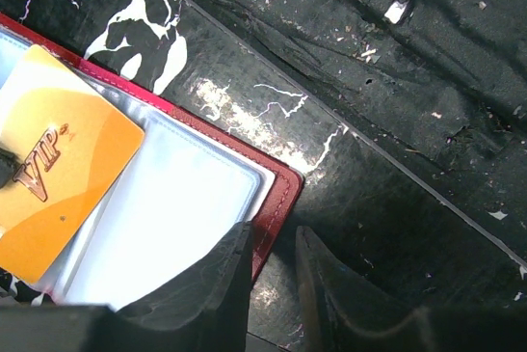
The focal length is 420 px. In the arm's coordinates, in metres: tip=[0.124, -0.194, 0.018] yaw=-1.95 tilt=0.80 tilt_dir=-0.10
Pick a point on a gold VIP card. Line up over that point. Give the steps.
Gold VIP card: at (72, 139)
Where the gripper would land: (274, 232)
Error right in the picture: about -0.079 m
Error up in the picture: about 0.033 m
Picture right, in the arm's axes = (cos(yaw), sin(yaw)) = (cos(-1.95), sin(-1.95)) = (-0.370, -0.929)
Picture up, in the arm's axes = (-sin(yaw), cos(yaw)) = (0.929, -0.370)
Move = error right * picture right + error up * picture up = -0.079 * (-0.370, -0.929) + 0.033 * (0.929, -0.370) = (0.060, 0.061) m
New position = tip + move = (0.124, -0.194) + (0.060, 0.061) = (0.184, -0.133) m
Length of the move = sqrt(0.060^2 + 0.061^2) = 0.086 m
Already lined up (within 0.02 m)? 0.086 >= 0.02, so no
